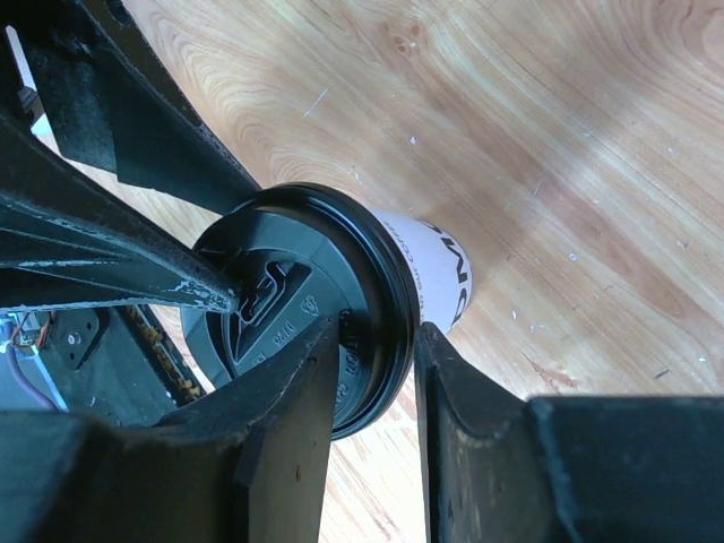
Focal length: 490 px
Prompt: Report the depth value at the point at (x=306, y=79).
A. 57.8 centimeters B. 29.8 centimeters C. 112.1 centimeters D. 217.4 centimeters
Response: B. 29.8 centimeters

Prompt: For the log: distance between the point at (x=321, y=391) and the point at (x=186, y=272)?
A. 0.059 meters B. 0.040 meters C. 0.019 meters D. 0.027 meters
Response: A. 0.059 meters

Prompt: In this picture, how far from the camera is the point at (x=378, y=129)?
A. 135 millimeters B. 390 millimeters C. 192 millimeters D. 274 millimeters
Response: D. 274 millimeters

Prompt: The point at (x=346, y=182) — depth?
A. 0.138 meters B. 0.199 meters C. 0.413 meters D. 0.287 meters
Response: D. 0.287 meters

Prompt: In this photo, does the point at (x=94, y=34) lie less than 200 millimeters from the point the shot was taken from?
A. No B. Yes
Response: B. Yes

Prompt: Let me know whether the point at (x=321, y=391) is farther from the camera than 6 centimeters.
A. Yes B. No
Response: A. Yes

